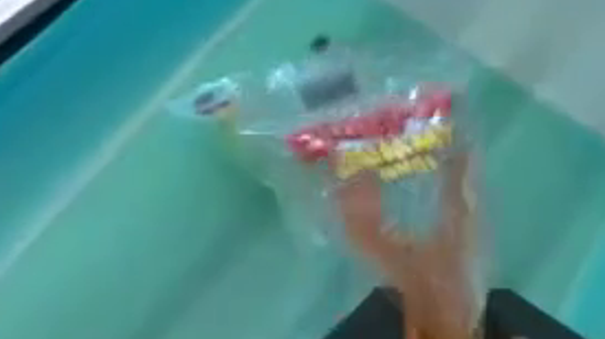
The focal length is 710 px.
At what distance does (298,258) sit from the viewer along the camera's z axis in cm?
24.7

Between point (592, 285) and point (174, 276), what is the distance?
0.487 ft

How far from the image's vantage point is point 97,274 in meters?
0.244

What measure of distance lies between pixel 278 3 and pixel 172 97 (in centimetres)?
6.0

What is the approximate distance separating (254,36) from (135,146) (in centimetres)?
6.3

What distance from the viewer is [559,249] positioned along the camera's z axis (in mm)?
259

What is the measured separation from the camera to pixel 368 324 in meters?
0.088

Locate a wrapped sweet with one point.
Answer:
(403, 230)

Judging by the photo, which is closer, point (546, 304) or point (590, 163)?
point (546, 304)

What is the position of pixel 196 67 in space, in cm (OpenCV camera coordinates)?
(-3.9, -3.8, 27.6)

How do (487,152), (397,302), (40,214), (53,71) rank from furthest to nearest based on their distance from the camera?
(487,152) → (40,214) → (53,71) → (397,302)

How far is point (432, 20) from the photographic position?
0.298 metres

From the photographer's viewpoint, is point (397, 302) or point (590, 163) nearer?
point (397, 302)

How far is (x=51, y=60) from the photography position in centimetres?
22.2

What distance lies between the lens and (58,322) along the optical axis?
0.776 ft

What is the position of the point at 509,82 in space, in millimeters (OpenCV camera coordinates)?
(87, -36, 292)

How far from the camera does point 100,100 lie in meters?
0.254

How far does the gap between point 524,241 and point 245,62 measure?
4.93 inches
